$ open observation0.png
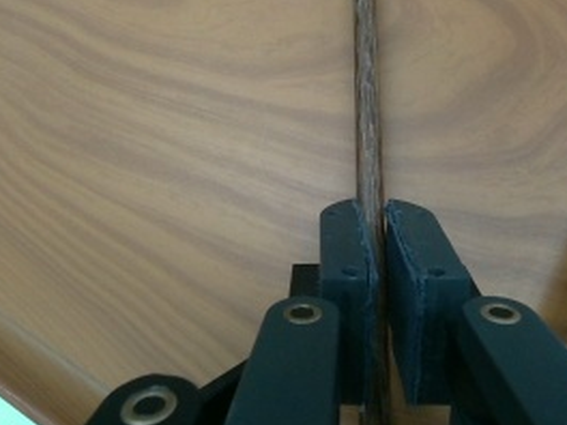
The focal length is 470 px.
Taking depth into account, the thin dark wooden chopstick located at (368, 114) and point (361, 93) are 0.007 m apart.
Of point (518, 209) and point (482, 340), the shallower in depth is point (482, 340).
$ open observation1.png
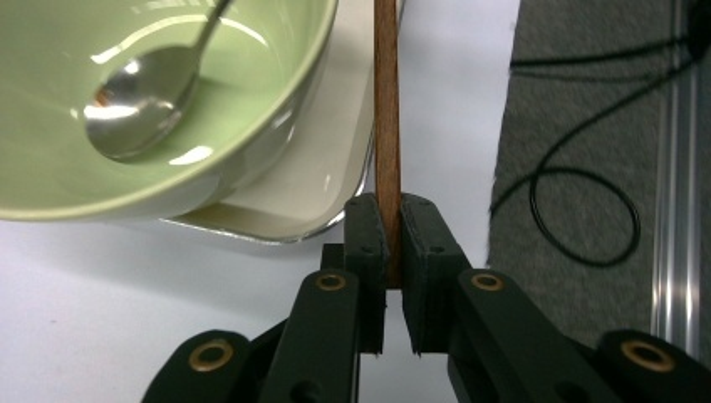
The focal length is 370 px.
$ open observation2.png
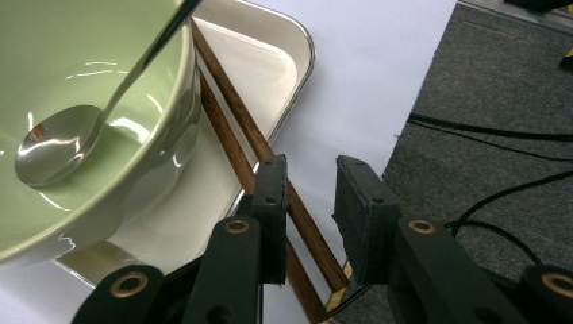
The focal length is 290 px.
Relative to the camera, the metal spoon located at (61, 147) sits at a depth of 0.124 m.
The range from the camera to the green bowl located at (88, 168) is 0.133 m.
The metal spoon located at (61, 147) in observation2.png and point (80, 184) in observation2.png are 0.018 m apart.
